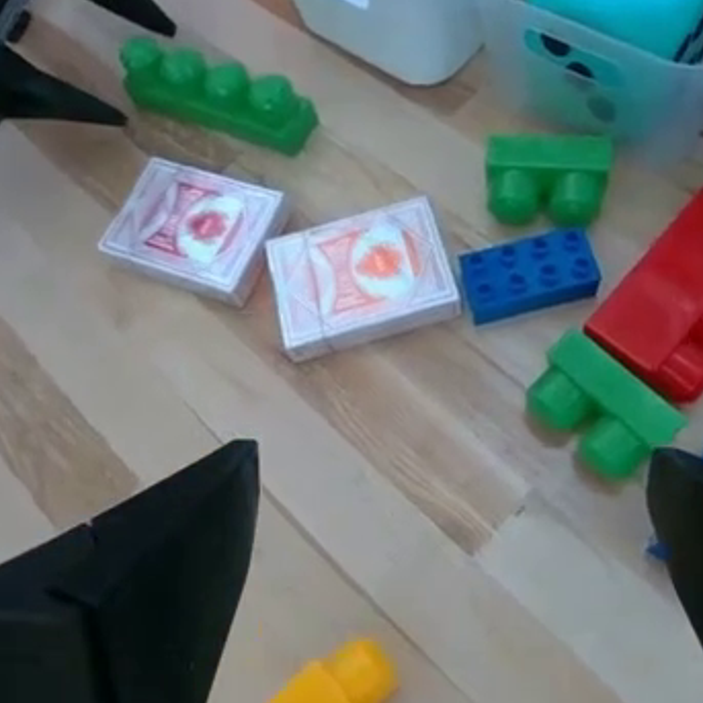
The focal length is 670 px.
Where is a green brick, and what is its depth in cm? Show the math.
Position in the image: (251, 107)
Edge pixels: (123, 65), (317, 125)
Size in the image = sqrt((317 - 123)**2 + (125 - 65)**2) = 203 px
True size ~ 12.6 cm
Depth = focal length * true size / size in the image = 670 * 12.6 / 203 = 41.6 cm
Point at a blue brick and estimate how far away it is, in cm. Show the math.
Position in the image: (531, 273)
Edge pixels: (466, 290), (593, 258)
Size in the image = sqrt((593 - 466)**2 + (290 - 258)**2) = 131 px
True size ~ 6.4 cm
Depth = focal length * true size / size in the image = 670 * 6.4 / 131 = 32.7 cm
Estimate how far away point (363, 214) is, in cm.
35.8
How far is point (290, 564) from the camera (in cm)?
31.2
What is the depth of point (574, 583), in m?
0.291
